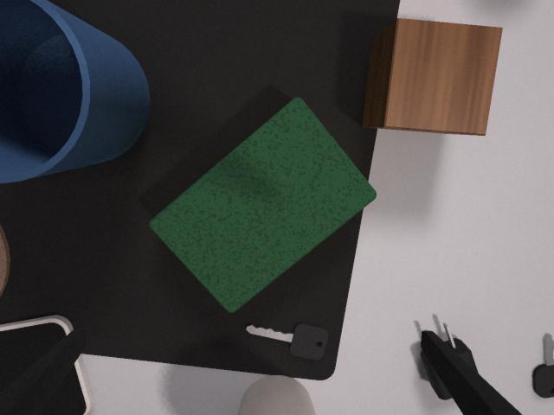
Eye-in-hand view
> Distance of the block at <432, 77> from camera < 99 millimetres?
No
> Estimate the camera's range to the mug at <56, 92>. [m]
0.264 metres
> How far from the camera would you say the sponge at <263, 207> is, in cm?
24.6 centimetres
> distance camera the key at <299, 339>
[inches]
11.7 inches
